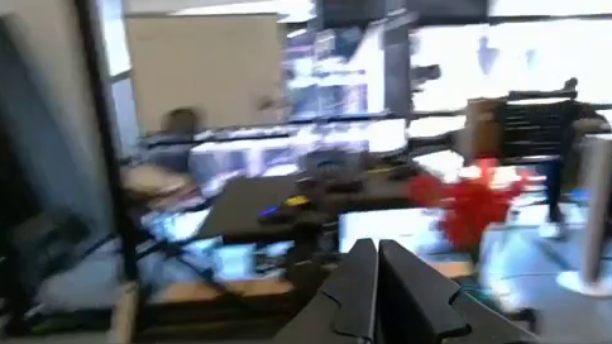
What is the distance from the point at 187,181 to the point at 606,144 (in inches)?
98.36

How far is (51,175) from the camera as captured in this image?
3039mm

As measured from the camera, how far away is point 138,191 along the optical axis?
2.640 m

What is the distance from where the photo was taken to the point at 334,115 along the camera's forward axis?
3598 mm

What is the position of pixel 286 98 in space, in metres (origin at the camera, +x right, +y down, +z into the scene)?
(-0.143, -0.580, 3.302)

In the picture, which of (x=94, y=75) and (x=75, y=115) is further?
(x=75, y=115)

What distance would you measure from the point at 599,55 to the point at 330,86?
249.1 cm

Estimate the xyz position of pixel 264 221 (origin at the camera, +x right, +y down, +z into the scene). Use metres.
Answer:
(-0.116, 0.148, 1.222)

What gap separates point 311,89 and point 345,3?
2.597ft

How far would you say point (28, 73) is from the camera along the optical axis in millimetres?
3167

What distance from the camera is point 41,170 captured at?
9.718 ft

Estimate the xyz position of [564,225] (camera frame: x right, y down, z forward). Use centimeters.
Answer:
(210.0, 43.6, 312.6)

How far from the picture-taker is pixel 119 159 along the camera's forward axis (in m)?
0.793

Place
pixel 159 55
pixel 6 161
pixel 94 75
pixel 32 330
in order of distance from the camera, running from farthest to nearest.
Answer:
1. pixel 159 55
2. pixel 6 161
3. pixel 32 330
4. pixel 94 75

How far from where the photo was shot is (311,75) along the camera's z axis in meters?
3.555

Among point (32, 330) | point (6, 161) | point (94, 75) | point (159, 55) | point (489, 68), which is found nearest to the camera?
point (94, 75)

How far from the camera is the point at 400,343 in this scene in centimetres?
8.0

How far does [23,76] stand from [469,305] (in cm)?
369.2

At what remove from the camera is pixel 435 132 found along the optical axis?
9.351 ft

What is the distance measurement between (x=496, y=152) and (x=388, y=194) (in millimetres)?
1486

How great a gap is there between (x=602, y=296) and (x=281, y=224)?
2153 millimetres

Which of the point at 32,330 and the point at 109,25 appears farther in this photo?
the point at 109,25

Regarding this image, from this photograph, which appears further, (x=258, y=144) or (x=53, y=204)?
(x=258, y=144)
